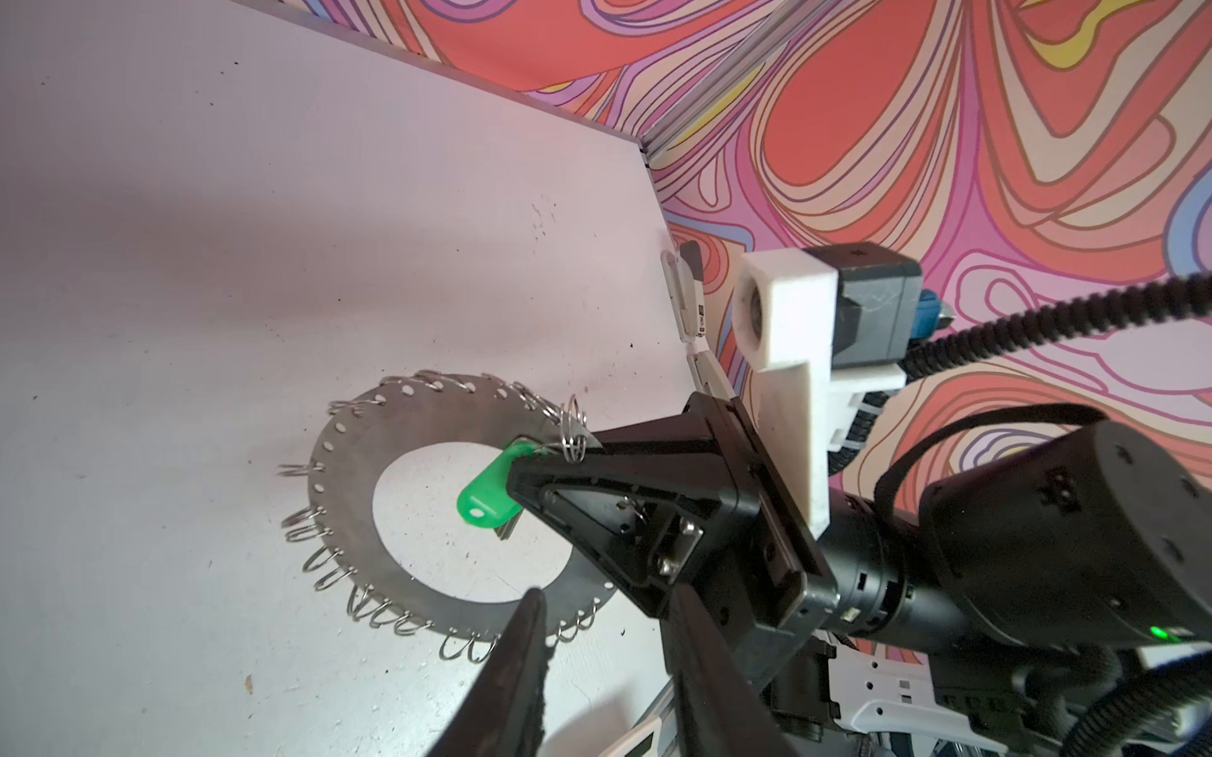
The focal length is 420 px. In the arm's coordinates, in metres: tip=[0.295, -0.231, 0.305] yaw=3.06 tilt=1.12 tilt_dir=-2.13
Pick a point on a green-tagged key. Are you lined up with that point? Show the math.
Green-tagged key: pixel (490, 508)
Spot straight below the gripper: (306, 601)
Offset right in the picture: about 0.013 m
Offset up in the picture: about 0.032 m
Picture right, in the arm's axes = (cos(yaw), sin(yaw)) = (cos(3.06), sin(3.06)) = (-0.997, 0.082)
Picture up, in the arm's axes = (-sin(yaw), cos(yaw)) = (-0.082, -0.997)
Move = offset right * picture right + offset up * picture up = 0.013 * (-0.997, 0.082) + 0.032 * (-0.082, -0.997) = (-0.016, -0.031) m
Goal = tip + move = (0.295, -0.231) + (-0.016, -0.031) = (0.279, -0.262) m
Distance to move = sqrt((-0.016)^2 + (-0.031)^2) = 0.035 m
Lined up (within 0.02 m)? 0.035 >= 0.02, so no
